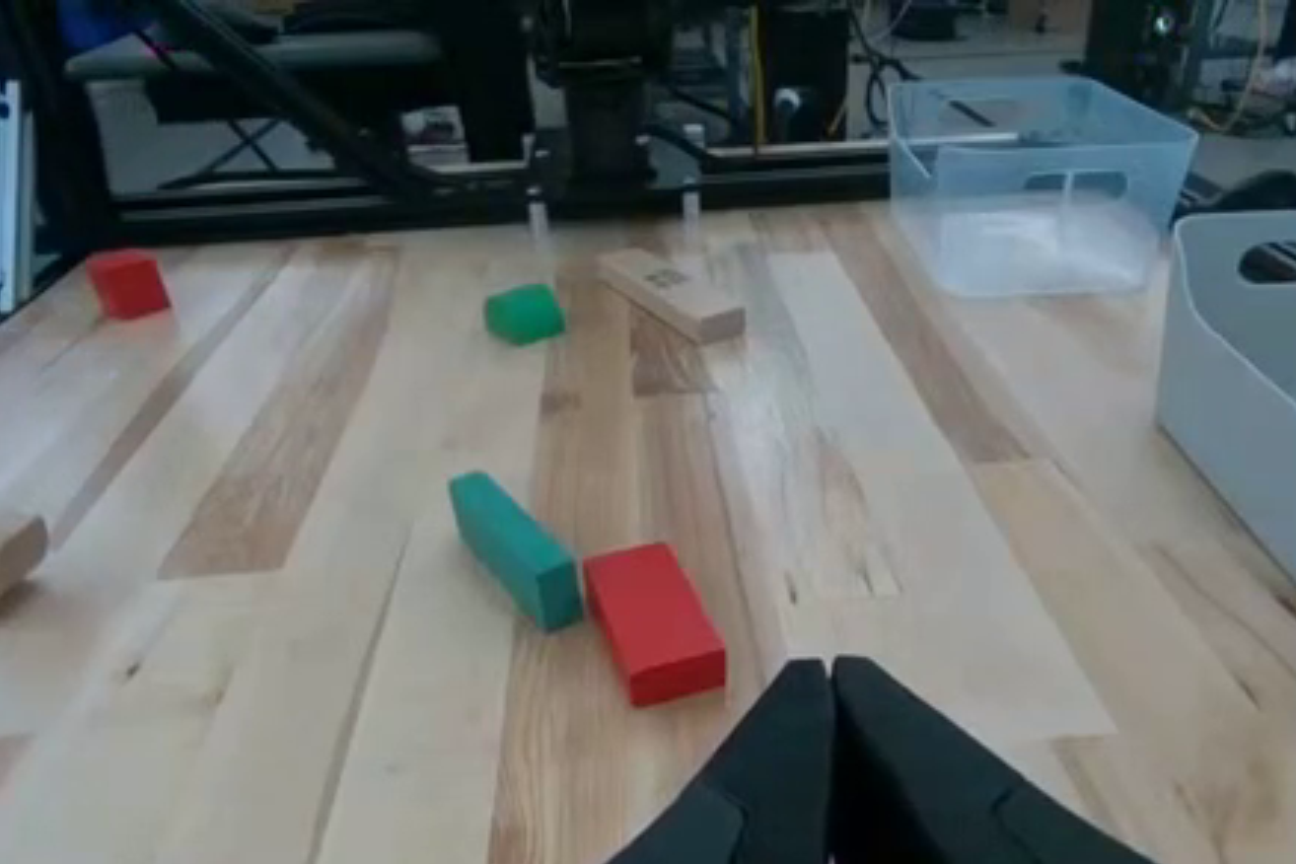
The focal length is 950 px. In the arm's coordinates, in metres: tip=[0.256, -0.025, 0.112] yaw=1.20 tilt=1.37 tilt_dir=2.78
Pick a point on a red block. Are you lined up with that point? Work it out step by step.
Red block: at (643, 602)
Where the gripper would land if lowered vertically: below the image
Offset right in the image ≈ -0.044 m
Offset up in the image ≈ 0.164 m
Image right, in the arm's axes = (cos(yaw), sin(yaw)) = (cos(1.20), sin(1.20)) = (0.362, 0.932)
Image up, in the arm's axes = (-sin(yaw), cos(yaw)) = (-0.932, 0.362)
Move = offset right × image right + offset up × image up = -0.044 × (0.362, 0.932) + 0.164 × (-0.932, 0.362) = (-0.169, 0.018) m
Goal = tip + move = (0.256, -0.025) + (-0.169, 0.018) = (0.087, -0.007) m
Distance to move = √((-0.169)² + 0.018²) = 0.170 m
Lined up (within 0.02 m)? 0.170 ≥ 0.02, so no
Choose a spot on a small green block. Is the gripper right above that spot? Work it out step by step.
Small green block: at (525, 321)
Where the gripper would land if lowered vertically: below the image
Offset right in the image ≈ -0.127 m
Offset up in the image ≈ 0.408 m
Image right, in the arm's axes = (cos(yaw), sin(yaw)) = (cos(1.20), sin(1.20)) = (0.362, 0.932)
Image up, in the arm's axes = (-sin(yaw), cos(yaw)) = (-0.932, 0.362)
Move = offset right × image right + offset up × image up = -0.127 × (0.362, 0.932) + 0.408 × (-0.932, 0.362) = (-0.426, 0.029) m
Goal = tip + move = (0.256, -0.025) + (-0.426, 0.029) = (-0.170, 0.004) m
Distance to move = √((-0.426)² + 0.029²) = 0.427 m
Lined up (within 0.02 m)? 0.427 ≥ 0.02, so no
